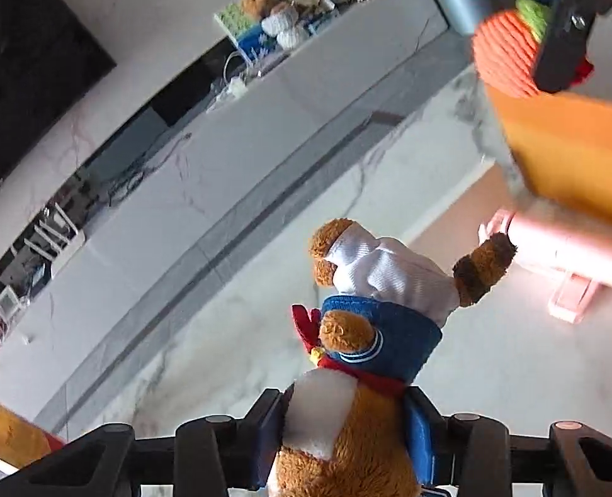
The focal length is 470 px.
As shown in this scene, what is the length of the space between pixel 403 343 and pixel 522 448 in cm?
4.8

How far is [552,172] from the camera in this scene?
0.333m

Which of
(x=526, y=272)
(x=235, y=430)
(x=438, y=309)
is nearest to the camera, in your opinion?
(x=235, y=430)

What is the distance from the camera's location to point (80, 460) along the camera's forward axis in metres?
0.075

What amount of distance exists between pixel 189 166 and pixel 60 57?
0.642m

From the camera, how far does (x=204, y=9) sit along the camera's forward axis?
164.5cm

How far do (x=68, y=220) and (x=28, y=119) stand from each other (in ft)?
1.384

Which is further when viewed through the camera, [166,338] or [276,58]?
[276,58]

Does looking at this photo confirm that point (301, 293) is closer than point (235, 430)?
No

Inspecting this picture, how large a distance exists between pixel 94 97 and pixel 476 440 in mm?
1823

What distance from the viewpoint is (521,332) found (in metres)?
0.294

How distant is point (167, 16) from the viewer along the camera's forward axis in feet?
5.230

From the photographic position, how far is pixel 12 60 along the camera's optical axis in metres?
1.317

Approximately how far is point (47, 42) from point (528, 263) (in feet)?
5.476

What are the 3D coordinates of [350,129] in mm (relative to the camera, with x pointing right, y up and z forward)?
(152, 424, 1623)

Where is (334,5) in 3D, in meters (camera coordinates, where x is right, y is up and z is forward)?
(0.096, 0.992, 1.726)

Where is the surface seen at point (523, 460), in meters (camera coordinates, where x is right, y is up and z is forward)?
(0.046, -0.045, 0.085)

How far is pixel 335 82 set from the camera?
1.729 meters

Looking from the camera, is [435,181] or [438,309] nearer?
[438,309]

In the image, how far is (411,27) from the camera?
1778 mm

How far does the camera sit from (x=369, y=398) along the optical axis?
121mm

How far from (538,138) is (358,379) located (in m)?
0.279

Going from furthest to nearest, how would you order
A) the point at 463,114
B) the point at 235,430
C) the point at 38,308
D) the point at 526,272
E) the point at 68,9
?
the point at 38,308 → the point at 68,9 → the point at 463,114 → the point at 526,272 → the point at 235,430
